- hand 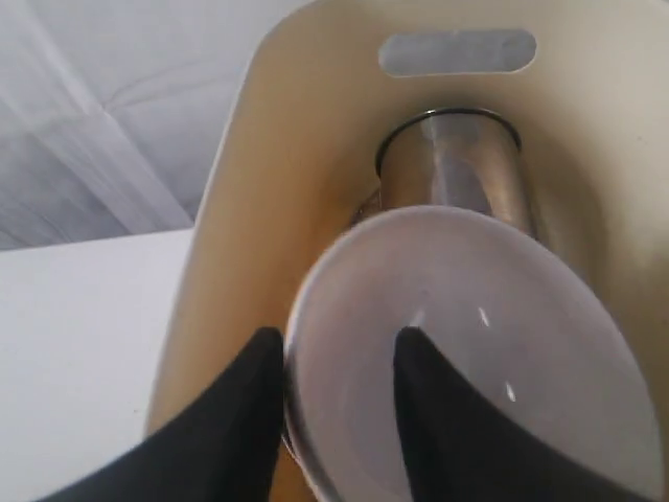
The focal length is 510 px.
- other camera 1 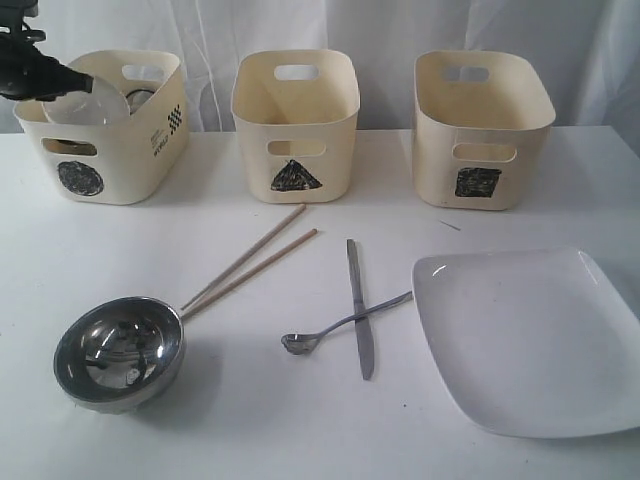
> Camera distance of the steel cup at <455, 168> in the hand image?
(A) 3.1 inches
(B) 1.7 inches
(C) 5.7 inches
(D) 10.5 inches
D
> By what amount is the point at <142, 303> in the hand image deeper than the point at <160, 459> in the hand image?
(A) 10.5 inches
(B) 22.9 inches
A
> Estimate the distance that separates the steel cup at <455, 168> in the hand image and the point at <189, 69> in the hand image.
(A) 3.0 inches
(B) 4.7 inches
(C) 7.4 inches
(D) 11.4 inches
C
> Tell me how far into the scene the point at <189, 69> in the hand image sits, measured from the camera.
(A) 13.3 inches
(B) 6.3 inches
A
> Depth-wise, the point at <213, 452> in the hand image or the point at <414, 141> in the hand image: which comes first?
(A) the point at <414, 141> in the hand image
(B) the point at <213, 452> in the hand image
B
